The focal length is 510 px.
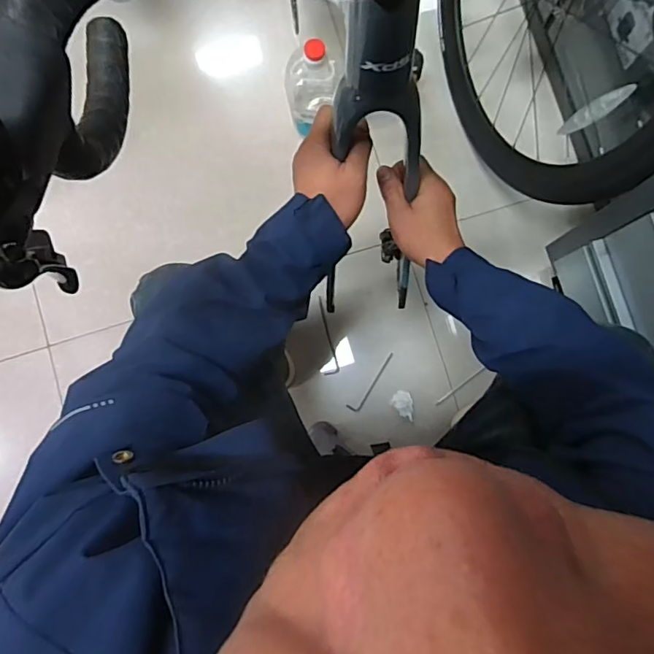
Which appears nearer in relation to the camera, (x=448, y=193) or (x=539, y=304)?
(x=539, y=304)

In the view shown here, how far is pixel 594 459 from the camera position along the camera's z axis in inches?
15.33

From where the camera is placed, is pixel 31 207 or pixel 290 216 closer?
pixel 31 207

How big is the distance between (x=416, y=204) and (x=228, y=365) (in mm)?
262

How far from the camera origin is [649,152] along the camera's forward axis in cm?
66.7

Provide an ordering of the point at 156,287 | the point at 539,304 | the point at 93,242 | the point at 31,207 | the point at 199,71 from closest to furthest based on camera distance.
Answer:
1. the point at 31,207
2. the point at 539,304
3. the point at 156,287
4. the point at 93,242
5. the point at 199,71

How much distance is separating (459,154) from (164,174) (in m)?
0.628

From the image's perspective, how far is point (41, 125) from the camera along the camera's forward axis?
0.805ft

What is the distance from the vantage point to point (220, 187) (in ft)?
3.603

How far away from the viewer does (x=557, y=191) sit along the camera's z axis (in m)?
0.873

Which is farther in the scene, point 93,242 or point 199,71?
point 199,71

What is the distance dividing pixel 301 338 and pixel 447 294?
0.519m

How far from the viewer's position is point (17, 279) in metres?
0.253

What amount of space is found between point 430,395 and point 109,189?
78.3 cm

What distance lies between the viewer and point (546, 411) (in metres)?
0.481

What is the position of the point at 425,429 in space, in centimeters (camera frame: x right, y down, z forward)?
(19.3, 20.0, 99.6)

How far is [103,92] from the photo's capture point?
361mm

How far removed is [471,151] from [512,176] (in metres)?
0.120

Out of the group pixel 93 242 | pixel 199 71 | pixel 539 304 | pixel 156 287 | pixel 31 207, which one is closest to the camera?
pixel 31 207

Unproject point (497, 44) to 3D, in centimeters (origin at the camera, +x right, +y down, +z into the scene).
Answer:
(30.9, -51.1, 92.3)

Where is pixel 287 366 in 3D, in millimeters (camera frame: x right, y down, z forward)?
(-77, 78, 999)

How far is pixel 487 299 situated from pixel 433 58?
2.571 ft

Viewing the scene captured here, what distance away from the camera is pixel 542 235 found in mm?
1023
